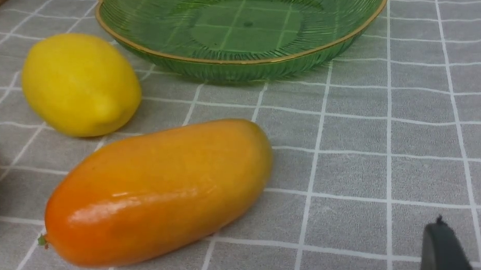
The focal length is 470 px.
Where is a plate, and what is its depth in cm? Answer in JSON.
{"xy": [236, 17], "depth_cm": 44.3}
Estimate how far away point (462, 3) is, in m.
0.470
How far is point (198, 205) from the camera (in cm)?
22.3
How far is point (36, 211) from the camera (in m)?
0.274
